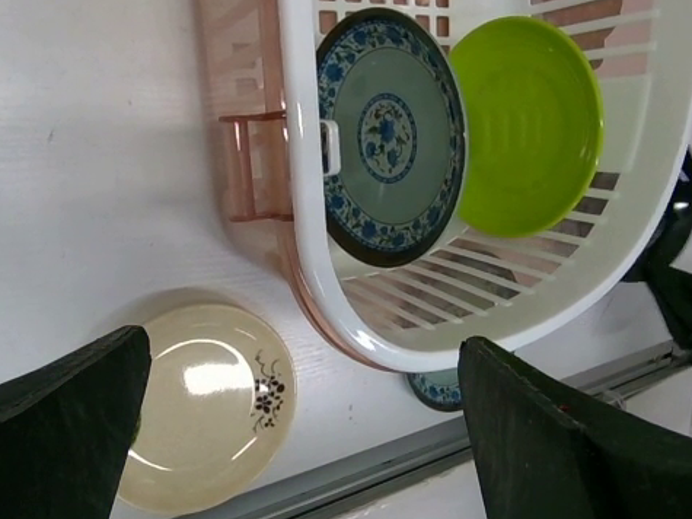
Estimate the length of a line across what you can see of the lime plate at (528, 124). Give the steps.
True size ≈ 14.3 cm
Edges: (522, 17), (536, 233)
Apparent size = √((536 - 522)² + (233 - 17)²) = 216 px
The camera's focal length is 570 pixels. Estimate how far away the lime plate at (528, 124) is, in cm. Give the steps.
Distance = focal length · true size / apparent size = 570 · 14.3 / 216 = 37.7 cm
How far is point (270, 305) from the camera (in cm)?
43.1
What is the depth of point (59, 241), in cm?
34.5
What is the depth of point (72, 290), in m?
0.353
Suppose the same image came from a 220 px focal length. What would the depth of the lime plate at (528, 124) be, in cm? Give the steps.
Distance = focal length · true size / apparent size = 220 · 14.3 / 216 = 14.6 cm
